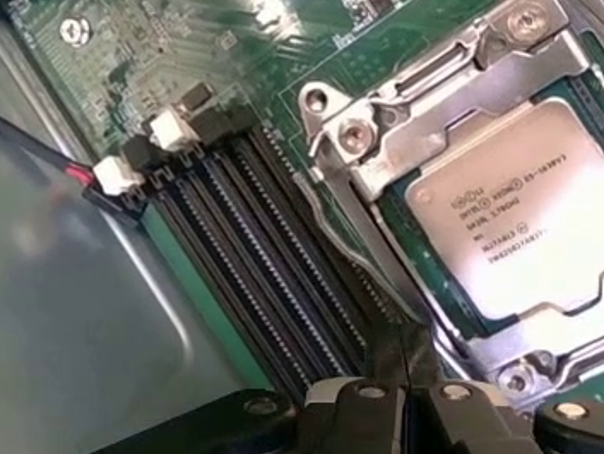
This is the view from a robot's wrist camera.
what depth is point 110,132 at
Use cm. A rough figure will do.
I'd estimate 19 cm.
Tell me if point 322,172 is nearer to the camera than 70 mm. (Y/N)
N
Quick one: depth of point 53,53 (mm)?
Roughly 185 mm.
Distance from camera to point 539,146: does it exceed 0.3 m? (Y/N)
N
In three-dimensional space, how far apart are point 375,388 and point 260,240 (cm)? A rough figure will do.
approx 7 cm
